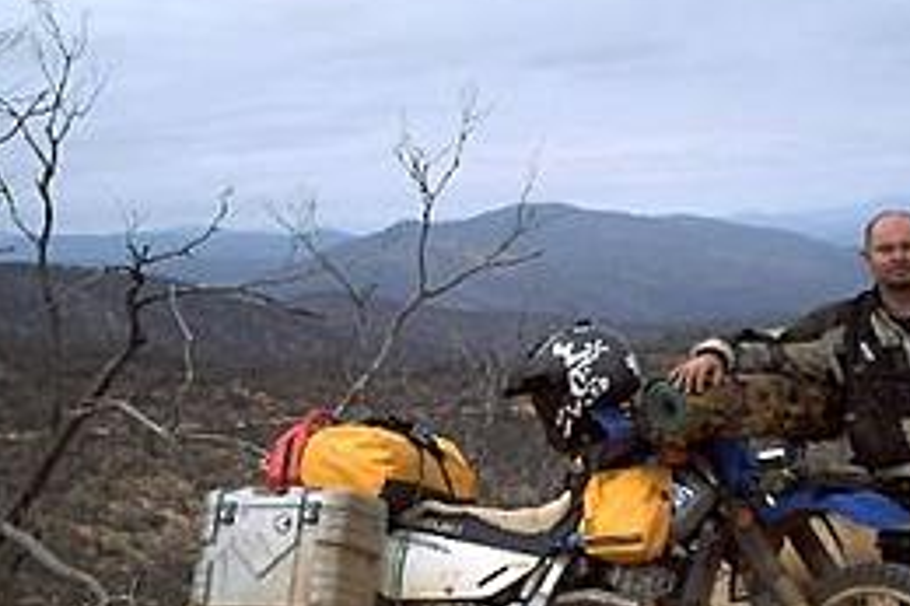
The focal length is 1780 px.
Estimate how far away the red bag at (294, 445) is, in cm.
591.8
